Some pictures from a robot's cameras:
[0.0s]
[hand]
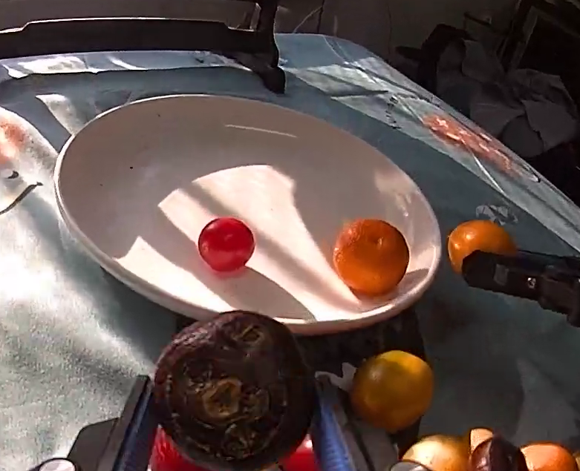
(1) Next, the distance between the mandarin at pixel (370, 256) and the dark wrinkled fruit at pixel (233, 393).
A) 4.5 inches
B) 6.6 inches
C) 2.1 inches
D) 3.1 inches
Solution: B) 6.6 inches
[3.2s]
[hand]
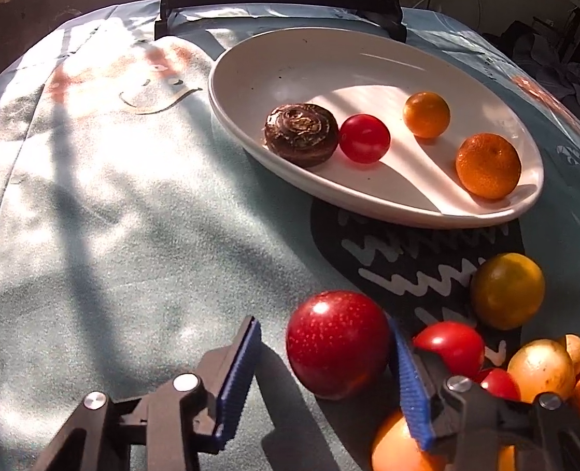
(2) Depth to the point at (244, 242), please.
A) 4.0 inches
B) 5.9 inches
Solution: B) 5.9 inches
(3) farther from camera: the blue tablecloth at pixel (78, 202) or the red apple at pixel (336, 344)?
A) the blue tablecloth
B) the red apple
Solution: A) the blue tablecloth
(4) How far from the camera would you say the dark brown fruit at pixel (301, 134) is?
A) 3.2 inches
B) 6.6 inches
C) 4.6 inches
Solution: B) 6.6 inches
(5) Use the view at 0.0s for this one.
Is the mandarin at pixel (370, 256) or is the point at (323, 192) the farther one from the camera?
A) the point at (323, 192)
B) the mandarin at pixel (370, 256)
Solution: A) the point at (323, 192)
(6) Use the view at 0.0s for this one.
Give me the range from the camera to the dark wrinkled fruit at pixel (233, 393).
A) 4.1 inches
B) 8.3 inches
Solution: A) 4.1 inches
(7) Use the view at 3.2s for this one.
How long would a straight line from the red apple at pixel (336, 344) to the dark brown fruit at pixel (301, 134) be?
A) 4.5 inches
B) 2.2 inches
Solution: A) 4.5 inches
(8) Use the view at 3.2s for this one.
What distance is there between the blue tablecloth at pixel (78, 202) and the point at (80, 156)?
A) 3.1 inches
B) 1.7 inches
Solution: B) 1.7 inches
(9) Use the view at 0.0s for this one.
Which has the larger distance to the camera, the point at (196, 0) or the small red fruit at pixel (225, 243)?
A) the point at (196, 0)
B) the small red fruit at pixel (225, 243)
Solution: A) the point at (196, 0)
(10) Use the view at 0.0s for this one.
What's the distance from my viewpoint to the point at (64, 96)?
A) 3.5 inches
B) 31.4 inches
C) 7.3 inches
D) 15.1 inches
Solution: D) 15.1 inches
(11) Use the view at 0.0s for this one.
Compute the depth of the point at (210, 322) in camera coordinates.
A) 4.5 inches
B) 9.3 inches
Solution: A) 4.5 inches
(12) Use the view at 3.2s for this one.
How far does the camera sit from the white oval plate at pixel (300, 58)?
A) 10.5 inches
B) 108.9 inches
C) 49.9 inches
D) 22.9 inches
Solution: A) 10.5 inches
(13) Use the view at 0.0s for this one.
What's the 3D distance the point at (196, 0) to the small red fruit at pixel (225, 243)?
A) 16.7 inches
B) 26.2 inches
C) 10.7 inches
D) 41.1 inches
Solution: D) 41.1 inches
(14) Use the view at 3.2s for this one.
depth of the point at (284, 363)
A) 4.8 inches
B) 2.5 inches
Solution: A) 4.8 inches
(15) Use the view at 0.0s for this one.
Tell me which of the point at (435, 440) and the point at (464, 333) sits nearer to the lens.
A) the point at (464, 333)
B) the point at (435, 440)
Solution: B) the point at (435, 440)
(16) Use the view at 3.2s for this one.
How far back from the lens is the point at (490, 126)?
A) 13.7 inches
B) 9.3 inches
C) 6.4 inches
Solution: B) 9.3 inches
